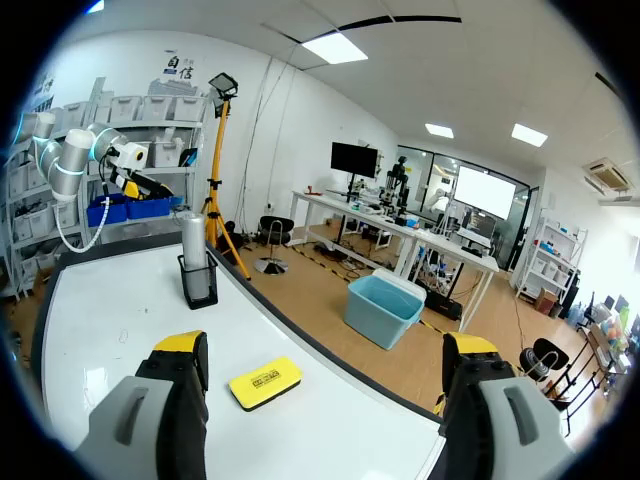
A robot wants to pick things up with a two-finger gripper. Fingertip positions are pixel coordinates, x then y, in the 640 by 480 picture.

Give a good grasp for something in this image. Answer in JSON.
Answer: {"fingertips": [[244, 371], [285, 405]]}

